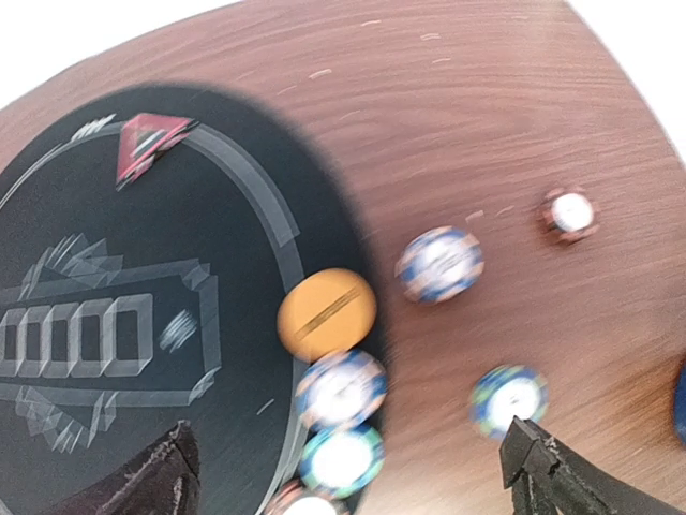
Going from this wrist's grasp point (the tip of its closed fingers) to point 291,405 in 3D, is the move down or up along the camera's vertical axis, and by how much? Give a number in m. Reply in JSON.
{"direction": "down", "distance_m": 0.032}

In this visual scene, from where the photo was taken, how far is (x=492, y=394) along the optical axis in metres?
0.182

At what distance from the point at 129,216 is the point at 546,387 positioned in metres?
0.315

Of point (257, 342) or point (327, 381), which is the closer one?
point (327, 381)

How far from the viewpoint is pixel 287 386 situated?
20.0cm

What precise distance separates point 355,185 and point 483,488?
0.693 feet

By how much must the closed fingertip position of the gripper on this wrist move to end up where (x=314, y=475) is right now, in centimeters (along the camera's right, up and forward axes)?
(-2.0, -6.6, 8.2)

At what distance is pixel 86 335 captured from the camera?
21.4cm

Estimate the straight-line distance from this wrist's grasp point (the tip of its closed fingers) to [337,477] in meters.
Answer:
0.104

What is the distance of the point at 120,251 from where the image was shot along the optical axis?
23.4cm

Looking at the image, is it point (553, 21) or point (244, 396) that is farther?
point (553, 21)

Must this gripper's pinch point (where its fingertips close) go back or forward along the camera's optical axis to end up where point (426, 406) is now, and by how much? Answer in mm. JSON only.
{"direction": "forward", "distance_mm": 103}

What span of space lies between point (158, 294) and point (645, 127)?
443 millimetres

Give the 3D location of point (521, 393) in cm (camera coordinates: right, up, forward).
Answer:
(9.8, -7.8, 18.0)

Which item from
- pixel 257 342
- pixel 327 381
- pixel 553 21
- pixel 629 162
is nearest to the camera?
pixel 327 381

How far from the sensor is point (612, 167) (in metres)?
0.240

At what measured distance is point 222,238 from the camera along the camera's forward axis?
0.761 feet

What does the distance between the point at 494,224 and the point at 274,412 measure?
18.2 centimetres

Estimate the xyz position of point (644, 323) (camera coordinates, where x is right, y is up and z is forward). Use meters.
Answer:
(0.214, -0.050, 0.199)

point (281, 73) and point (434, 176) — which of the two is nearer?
point (434, 176)

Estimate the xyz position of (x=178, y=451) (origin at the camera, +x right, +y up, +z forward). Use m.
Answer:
(-0.046, -0.053, 0.081)

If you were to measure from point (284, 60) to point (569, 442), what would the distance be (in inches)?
14.45

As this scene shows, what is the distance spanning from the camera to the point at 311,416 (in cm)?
18.2

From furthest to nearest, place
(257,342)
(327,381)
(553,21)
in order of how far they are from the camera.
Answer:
1. (553,21)
2. (257,342)
3. (327,381)

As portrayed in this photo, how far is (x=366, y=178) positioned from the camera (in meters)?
0.244

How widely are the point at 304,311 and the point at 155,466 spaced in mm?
144

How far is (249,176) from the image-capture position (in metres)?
0.247
